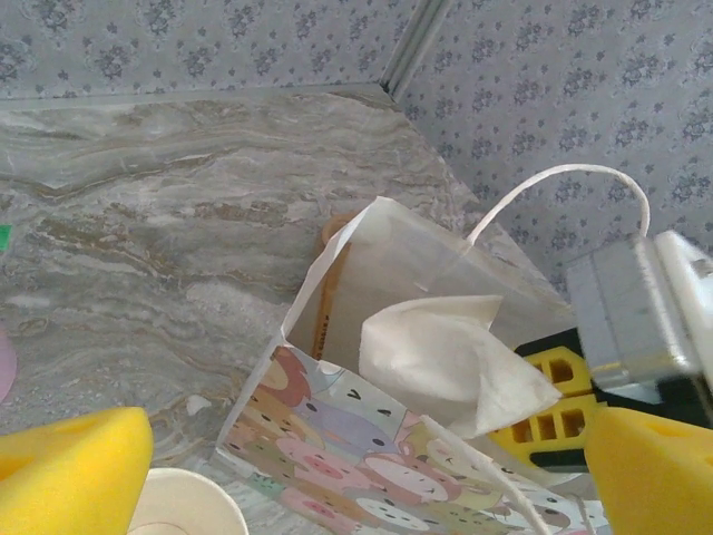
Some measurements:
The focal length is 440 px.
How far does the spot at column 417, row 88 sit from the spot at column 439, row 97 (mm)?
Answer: Estimated: 60 millimetres.
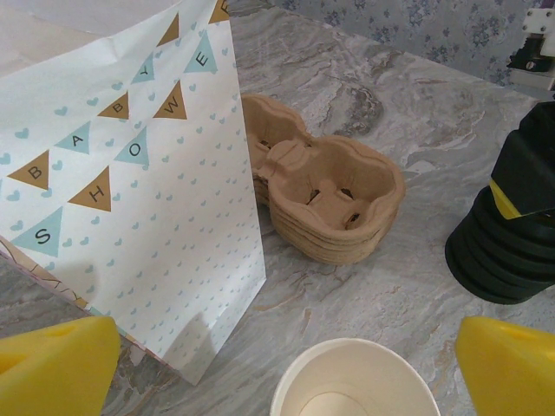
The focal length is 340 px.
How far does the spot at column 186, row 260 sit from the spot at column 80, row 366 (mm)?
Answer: Estimated: 113 millimetres.
